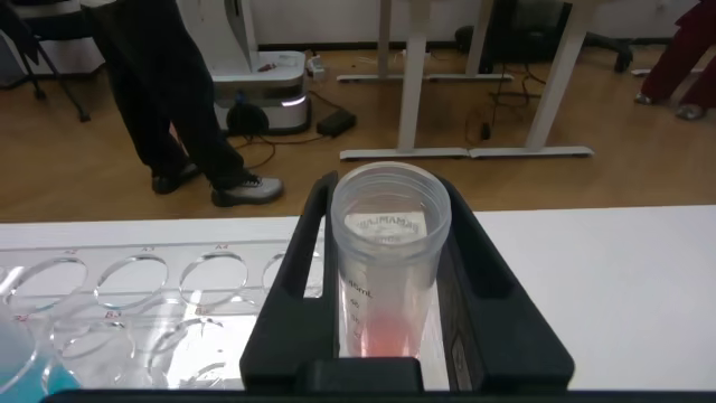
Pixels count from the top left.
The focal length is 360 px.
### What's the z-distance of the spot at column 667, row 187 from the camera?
It's 150.4 centimetres away.

